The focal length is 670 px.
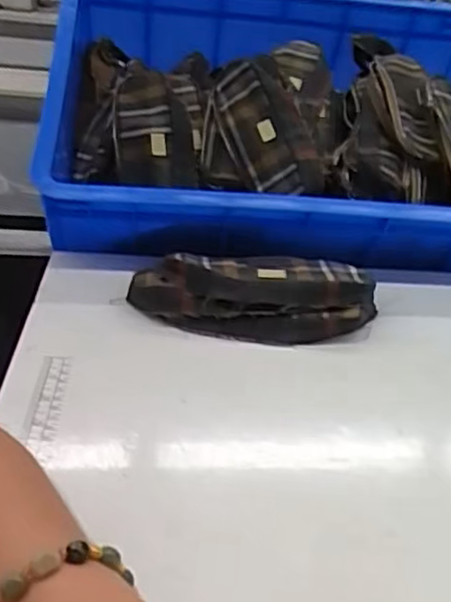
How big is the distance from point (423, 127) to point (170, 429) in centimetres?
40.3

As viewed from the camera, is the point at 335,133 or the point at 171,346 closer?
the point at 171,346

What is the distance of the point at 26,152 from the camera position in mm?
863

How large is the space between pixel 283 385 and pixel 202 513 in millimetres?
132

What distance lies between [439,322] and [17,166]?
1.805 ft

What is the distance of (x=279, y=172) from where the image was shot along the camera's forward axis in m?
0.670

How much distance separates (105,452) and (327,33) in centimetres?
57.4

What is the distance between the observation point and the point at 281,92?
2.322 feet

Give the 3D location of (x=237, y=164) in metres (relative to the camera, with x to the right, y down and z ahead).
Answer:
(0.013, -0.143, 0.701)

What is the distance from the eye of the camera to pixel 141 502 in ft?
1.908

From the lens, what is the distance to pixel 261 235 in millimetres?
669

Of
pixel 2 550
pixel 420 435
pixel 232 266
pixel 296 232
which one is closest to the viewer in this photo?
pixel 2 550

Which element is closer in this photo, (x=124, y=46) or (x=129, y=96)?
(x=129, y=96)

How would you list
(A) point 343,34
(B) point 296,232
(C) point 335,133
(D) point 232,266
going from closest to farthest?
(D) point 232,266 < (B) point 296,232 < (C) point 335,133 < (A) point 343,34

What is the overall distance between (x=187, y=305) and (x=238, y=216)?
12.5 cm

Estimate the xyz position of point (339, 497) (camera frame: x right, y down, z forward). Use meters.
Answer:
(0.094, 0.163, 0.551)

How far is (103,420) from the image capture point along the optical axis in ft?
1.906

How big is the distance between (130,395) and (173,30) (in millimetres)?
484

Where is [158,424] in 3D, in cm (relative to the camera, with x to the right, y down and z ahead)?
(-5.7, 10.6, 57.6)

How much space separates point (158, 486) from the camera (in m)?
0.582

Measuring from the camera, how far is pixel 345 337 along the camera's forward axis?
0.577m

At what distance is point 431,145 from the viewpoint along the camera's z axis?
689 mm

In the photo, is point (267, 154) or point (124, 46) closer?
point (267, 154)
